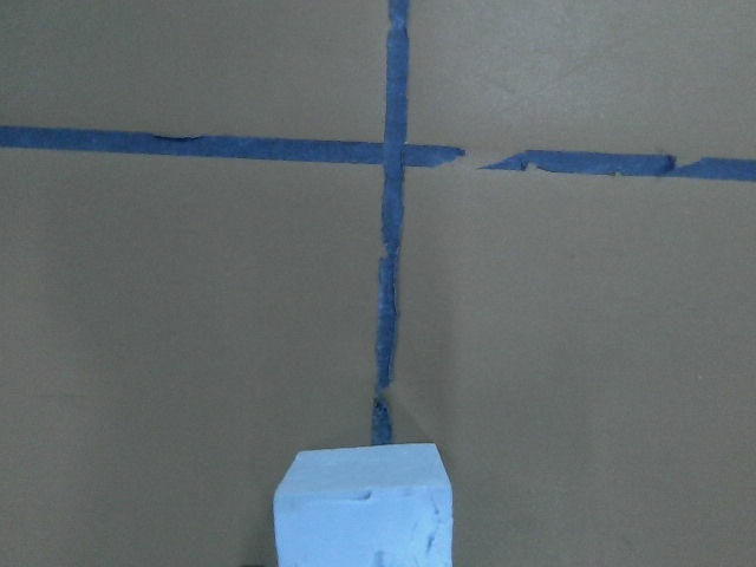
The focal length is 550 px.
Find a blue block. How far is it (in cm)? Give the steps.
Location: (363, 507)
Endpoints: (274, 505), (451, 505)
Span in the image = 451 - 274 = 177 px
True span ≈ 5.9 cm
Depth = focal length * true span / span in the image = 550 * 5.9 / 177 = 18.3 cm
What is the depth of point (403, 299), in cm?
24.3
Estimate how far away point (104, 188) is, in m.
0.244
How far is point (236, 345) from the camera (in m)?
0.241
